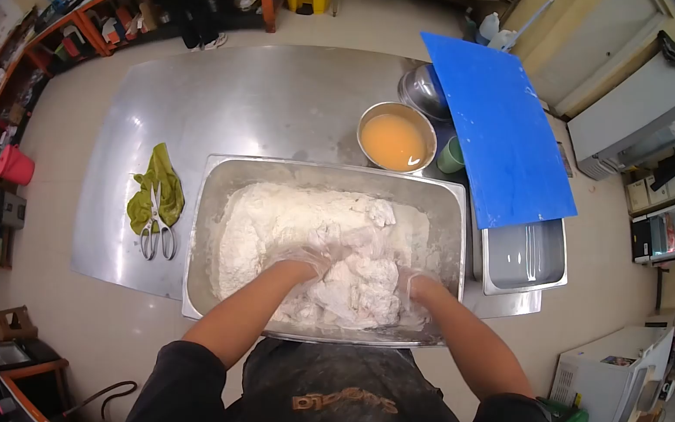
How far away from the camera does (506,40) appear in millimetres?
1296

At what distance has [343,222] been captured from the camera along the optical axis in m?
0.579

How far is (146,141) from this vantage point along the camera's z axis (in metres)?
0.623

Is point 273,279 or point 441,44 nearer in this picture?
point 273,279

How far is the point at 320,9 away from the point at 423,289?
2370 mm

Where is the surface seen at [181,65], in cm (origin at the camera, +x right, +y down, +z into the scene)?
(-55.3, -52.9, 73.3)

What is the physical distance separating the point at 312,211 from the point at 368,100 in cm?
37.2

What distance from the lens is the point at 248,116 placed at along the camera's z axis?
0.688 m

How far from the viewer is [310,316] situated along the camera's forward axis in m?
0.467

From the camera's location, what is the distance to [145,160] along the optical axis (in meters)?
0.612

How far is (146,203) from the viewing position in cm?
55.4

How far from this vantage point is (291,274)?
0.415m

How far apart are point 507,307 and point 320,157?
1156 mm

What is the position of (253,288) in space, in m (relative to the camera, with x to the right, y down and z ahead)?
(-0.120, 0.110, 0.357)

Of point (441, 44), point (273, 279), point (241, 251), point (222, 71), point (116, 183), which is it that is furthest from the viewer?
point (222, 71)

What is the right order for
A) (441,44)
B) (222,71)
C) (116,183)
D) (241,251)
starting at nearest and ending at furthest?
(241,251) → (116,183) → (441,44) → (222,71)

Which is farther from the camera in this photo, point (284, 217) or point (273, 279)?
point (284, 217)

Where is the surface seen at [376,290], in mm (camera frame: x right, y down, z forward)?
(74, 149, 485)

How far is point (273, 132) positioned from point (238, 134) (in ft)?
0.326

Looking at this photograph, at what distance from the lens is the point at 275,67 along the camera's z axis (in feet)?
2.454

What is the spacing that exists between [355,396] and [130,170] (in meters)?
0.777

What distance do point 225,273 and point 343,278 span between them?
0.242 meters

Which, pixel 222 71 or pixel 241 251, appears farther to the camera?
pixel 222 71
